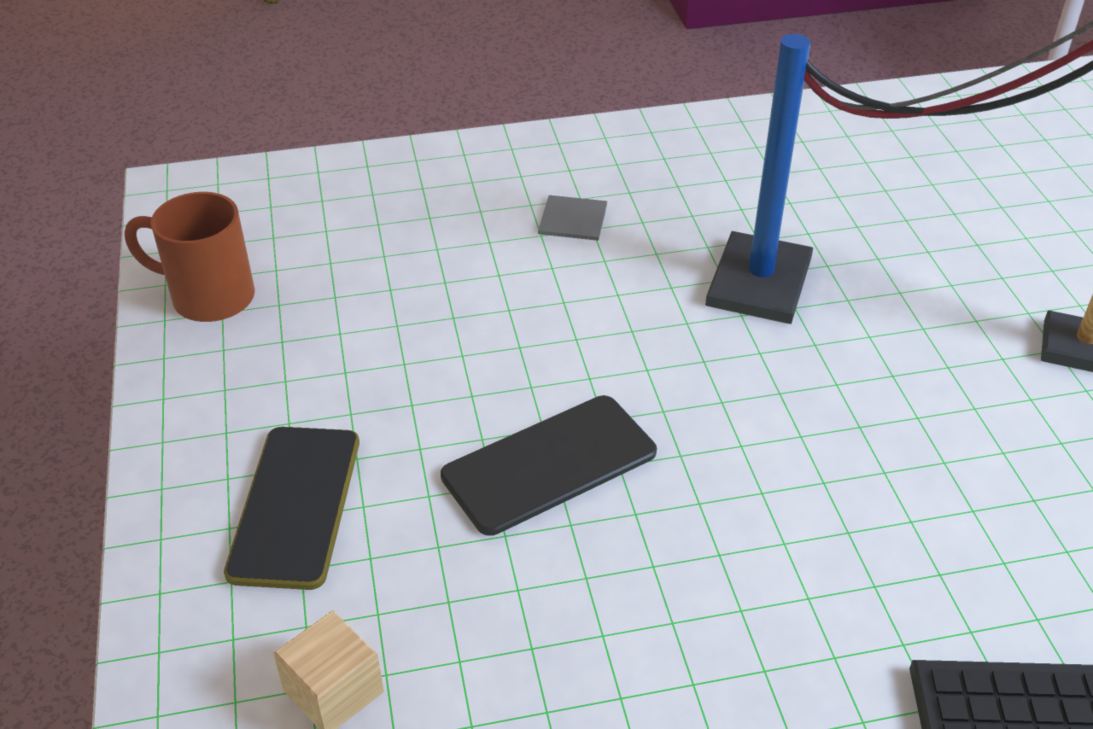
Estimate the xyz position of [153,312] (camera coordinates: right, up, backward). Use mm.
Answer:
(-334, 44, -1057)

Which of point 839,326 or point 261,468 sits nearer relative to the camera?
point 261,468

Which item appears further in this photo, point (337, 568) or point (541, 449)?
point (541, 449)

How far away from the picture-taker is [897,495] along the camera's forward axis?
0.908 meters

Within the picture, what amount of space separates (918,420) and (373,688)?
0.466 meters

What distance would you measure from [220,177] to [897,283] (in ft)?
2.104

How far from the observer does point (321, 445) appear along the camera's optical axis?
0.935 m

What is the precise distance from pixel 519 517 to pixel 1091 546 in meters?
0.403

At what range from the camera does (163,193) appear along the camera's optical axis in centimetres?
118.2

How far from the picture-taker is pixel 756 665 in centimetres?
80.5

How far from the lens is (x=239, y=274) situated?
40.85 inches

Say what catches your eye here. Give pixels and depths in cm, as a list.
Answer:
- tile (573, 218): 114.6 cm

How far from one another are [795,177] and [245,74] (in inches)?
63.51

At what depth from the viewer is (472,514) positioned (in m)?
0.886

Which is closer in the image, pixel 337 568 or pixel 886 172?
pixel 337 568

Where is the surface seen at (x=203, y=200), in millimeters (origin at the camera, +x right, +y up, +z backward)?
(-288, 138, -1044)

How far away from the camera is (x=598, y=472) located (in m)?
0.914

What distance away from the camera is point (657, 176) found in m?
1.201
